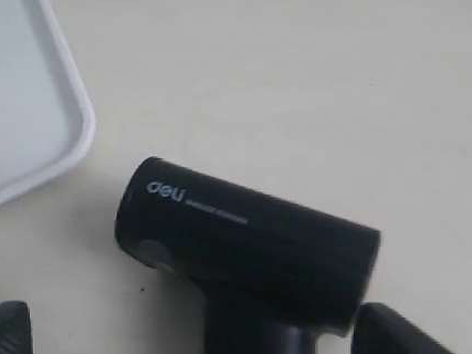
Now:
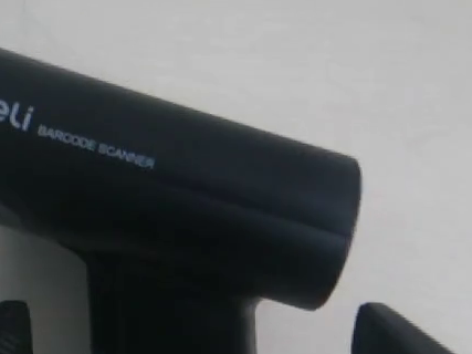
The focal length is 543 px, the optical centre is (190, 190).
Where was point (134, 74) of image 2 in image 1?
[250, 190]
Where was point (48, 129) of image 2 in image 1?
[191, 201]
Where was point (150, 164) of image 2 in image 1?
[245, 222]
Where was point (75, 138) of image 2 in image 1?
[205, 206]
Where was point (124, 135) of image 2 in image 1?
[231, 206]
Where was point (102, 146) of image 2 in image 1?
[219, 211]
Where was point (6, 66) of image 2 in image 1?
[172, 170]
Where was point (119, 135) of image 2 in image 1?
[229, 206]
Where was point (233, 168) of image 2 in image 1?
[294, 227]
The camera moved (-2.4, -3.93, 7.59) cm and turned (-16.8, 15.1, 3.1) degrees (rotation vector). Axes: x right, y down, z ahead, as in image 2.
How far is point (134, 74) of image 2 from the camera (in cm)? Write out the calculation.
Match in image 1: (250, 190)
Lens distortion: small
With the camera's turn undone = (250, 190) rotated by (16.8, -15.1, -3.1) degrees = (100, 25)
Disparity in y = 25 − 74 = -49 px
Pixels from centre = 25 − 190 = -165 px
Depth = (focal length × move down − pixels from centre × move ahead) / disparity = (543 × (-3.93) − (-165) × 7.59) / (-49) = (-2133.99 − (-1252.35)) / (-49) = -881.64 / (-49) = 18.0 cm
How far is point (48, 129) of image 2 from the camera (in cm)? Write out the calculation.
Match in image 1: (191, 201)
Lens distortion: small
With the camera's turn undone = (191, 201) rotated by (16.8, -15.1, -3.1) degrees = (37, 39)
Disparity in y = 39 − 129 = -90 px
Pixels from centre = 39 − 190 = -151 px
Depth = (focal length × move down − pixels from centre × move ahead) / disparity = (543 × (-3.93) − (-151) × 7.59) / (-90) = (-2133.99 − (-1146.09)) / (-90) = -987.9 / (-90) = 11.0 cm
